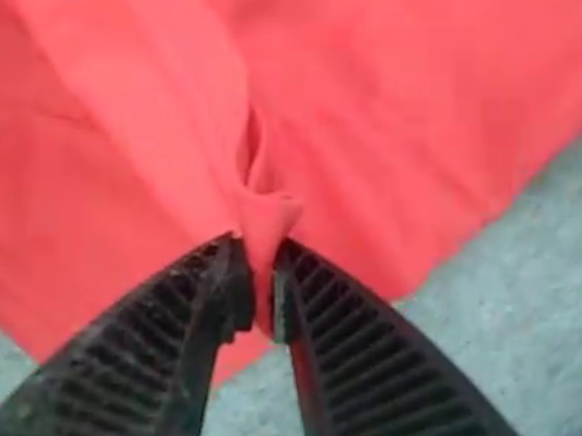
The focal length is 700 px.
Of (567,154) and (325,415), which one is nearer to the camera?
(325,415)

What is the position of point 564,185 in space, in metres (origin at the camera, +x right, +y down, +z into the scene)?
(0.084, -0.010, 0.215)

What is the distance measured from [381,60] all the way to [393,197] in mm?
39

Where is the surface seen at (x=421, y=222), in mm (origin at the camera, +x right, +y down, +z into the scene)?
(38, 1, 203)

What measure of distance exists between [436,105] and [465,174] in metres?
0.022

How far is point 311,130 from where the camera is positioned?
0.199m

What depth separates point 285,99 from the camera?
0.197 meters

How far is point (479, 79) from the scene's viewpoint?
0.193 metres

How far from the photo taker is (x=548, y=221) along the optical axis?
0.718 feet

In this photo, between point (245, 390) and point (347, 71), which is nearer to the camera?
point (347, 71)

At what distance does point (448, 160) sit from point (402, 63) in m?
0.031

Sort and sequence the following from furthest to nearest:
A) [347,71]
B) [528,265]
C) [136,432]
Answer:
[528,265] > [347,71] > [136,432]

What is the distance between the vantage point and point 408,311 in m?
0.230

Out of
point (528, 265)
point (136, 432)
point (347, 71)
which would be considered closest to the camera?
point (136, 432)

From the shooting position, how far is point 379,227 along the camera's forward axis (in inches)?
7.93

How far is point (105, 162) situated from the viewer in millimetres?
203

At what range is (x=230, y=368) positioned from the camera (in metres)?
0.236

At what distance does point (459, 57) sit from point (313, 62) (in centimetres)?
4.1

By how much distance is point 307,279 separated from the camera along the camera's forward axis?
12.3 cm

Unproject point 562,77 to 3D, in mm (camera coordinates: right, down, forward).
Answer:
(74, -38, 189)

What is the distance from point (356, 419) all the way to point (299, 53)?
4.94 inches

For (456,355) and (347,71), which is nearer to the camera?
(347,71)

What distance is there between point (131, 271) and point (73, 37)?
72 millimetres
